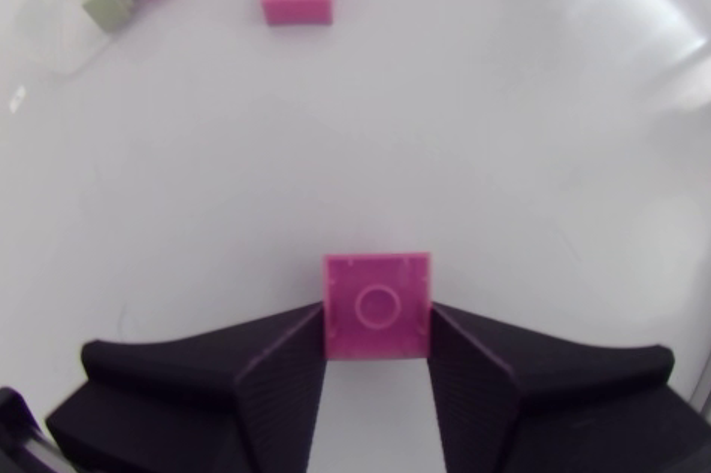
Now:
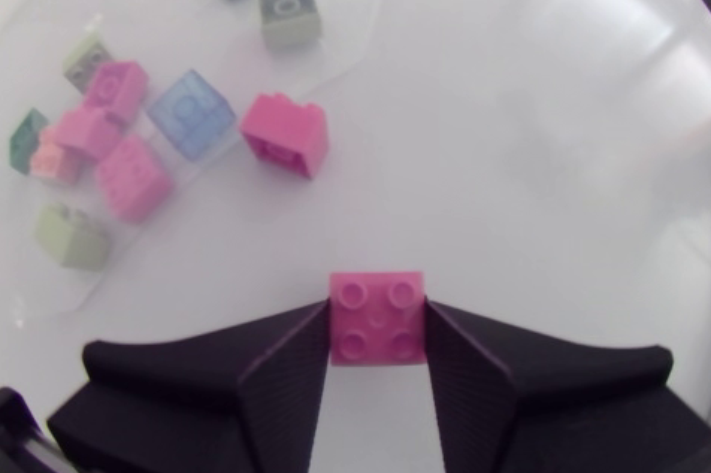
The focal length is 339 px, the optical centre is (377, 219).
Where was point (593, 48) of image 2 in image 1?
out of view
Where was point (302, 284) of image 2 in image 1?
[286, 24]
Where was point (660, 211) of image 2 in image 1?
[651, 78]
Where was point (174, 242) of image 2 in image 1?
[184, 3]
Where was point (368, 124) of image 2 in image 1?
out of view
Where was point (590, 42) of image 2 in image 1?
out of view
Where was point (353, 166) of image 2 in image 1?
out of view
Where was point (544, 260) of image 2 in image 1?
[523, 54]
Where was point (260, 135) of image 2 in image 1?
out of view
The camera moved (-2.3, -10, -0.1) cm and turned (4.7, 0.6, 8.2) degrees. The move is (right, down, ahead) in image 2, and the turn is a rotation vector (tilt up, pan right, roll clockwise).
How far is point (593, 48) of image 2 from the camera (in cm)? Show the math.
Same point in image 1: out of view, so can't triangulate
Depth ≈ 19.4 cm
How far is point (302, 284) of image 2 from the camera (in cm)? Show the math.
Same point in image 1: (286, 24)
Lens distortion: too large to triangulate
Depth ≈ 14.3 cm
